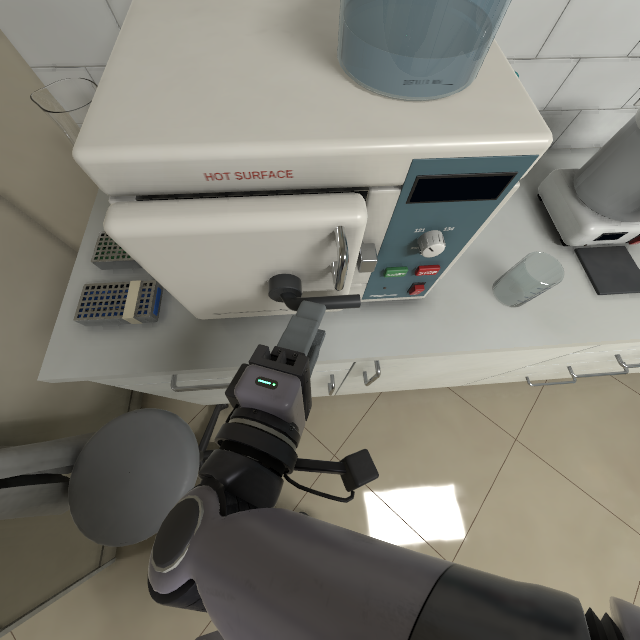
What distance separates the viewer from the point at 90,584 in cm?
104.6

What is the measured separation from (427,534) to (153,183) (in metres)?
1.490

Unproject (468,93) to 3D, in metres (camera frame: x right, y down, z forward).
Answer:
(0.149, -0.227, 0.267)

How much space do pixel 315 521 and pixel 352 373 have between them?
611 mm

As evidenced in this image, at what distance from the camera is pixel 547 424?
1.304 metres

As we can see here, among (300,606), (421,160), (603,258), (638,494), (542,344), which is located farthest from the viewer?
(638,494)

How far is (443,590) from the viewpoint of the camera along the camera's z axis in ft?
0.313

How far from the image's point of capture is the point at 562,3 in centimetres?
47.9

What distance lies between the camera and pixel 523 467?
1.231 metres

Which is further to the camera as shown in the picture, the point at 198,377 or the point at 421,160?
the point at 198,377

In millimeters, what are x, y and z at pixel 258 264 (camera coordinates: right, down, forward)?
(-72, -65, 313)

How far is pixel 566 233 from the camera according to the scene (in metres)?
0.594

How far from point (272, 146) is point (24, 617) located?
4.424 feet

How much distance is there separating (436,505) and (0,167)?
1.859 meters

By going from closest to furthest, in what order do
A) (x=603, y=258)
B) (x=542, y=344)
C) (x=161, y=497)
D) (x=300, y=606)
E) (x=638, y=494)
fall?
(x=300, y=606)
(x=542, y=344)
(x=603, y=258)
(x=161, y=497)
(x=638, y=494)

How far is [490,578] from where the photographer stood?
99mm

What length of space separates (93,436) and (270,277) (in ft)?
2.597

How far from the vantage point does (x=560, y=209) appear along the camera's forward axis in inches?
23.80

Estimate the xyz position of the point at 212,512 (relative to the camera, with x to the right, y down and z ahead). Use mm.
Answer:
(-67, 120, 165)

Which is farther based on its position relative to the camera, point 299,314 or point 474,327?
point 474,327

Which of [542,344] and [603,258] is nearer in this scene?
[542,344]

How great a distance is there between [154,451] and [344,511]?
845 millimetres

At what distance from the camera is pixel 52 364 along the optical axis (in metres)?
0.495
